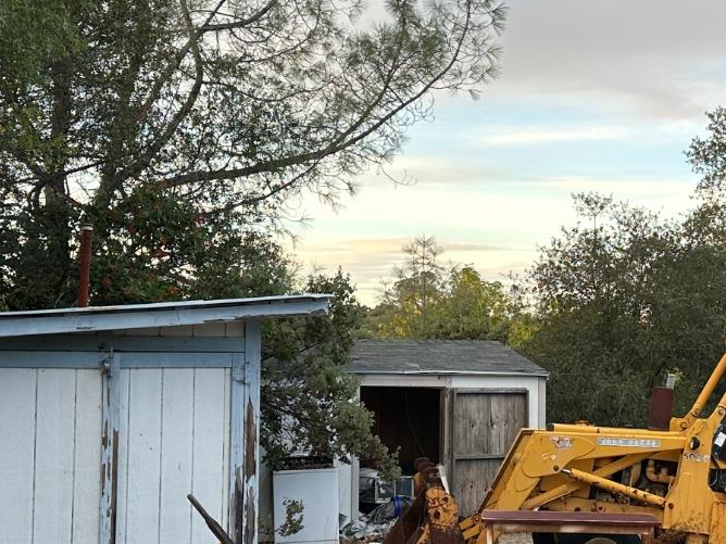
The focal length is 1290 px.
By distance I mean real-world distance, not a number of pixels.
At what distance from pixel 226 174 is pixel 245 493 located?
6.81 m

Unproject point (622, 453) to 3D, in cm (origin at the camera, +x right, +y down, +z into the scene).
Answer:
(232, 163, 1137)

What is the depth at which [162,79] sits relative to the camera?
532 inches

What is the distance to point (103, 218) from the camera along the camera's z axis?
1300 cm

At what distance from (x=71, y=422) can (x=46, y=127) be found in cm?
549

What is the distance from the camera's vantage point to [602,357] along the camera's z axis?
19973 millimetres

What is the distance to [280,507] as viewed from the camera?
14.3m

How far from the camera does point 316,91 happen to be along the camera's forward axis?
14.3m

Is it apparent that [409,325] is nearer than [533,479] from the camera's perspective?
No

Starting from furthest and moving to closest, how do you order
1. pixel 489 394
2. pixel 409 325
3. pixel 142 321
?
pixel 409 325 → pixel 489 394 → pixel 142 321

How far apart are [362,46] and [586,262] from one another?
7682 mm

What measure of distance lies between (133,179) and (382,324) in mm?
30882

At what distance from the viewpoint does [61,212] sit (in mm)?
12943

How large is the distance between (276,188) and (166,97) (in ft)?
4.93

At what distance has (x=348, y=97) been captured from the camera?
14340mm

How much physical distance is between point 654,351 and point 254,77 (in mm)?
8685

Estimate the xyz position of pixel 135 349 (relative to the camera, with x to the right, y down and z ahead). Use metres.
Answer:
(-1.28, 0.44, 7.42)

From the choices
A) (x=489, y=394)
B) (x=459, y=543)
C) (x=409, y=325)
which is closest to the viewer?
(x=459, y=543)

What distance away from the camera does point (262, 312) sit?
301 inches

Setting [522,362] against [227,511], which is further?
[522,362]

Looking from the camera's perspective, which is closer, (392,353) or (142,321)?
(142,321)

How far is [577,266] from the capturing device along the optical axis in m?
20.9

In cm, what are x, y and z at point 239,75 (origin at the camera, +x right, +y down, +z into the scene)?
(-131, -211, 1407)
